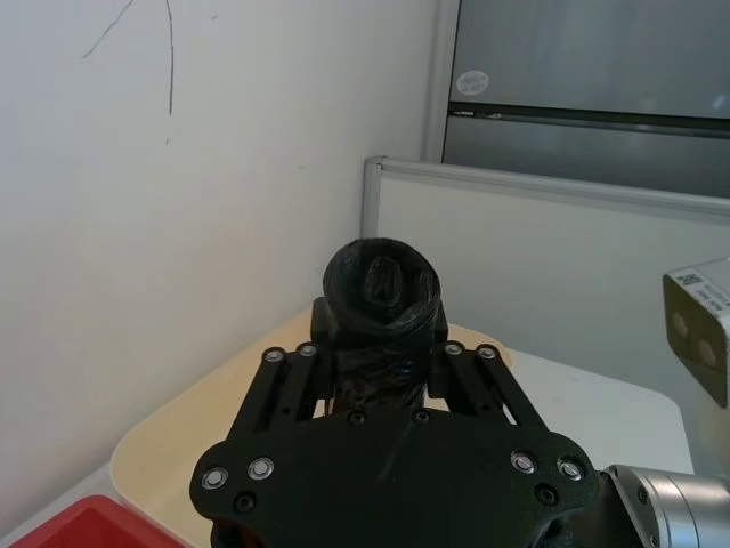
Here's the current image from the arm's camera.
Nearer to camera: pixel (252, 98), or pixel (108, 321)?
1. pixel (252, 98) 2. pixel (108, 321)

2.

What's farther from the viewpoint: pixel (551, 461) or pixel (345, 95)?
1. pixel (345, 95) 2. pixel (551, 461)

1.

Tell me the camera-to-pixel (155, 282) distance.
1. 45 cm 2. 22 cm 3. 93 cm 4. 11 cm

1.

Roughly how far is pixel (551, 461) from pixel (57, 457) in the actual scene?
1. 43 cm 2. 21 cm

1.

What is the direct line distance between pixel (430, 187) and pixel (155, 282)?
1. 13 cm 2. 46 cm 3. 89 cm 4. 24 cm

2.

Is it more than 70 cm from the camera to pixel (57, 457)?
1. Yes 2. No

2.

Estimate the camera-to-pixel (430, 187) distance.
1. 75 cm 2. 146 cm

1.

